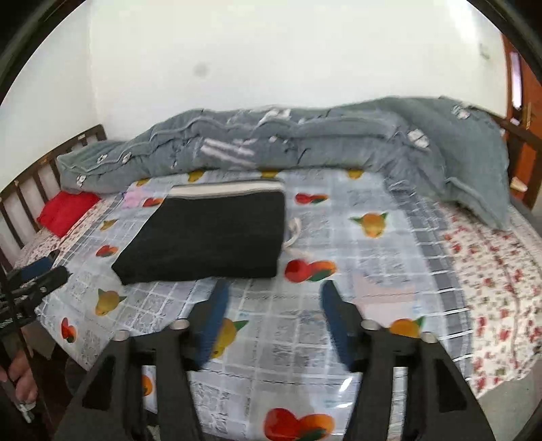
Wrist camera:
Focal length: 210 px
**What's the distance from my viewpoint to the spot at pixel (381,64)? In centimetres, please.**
roughly 55.3 cm

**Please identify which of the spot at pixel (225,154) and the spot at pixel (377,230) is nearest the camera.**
the spot at pixel (377,230)

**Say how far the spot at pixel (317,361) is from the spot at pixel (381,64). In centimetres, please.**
roughly 95.9 cm

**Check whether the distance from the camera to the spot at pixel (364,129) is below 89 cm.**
yes

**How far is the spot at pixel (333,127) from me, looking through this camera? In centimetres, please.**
roughly 48.7 cm

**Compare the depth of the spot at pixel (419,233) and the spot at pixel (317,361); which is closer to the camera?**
the spot at pixel (317,361)

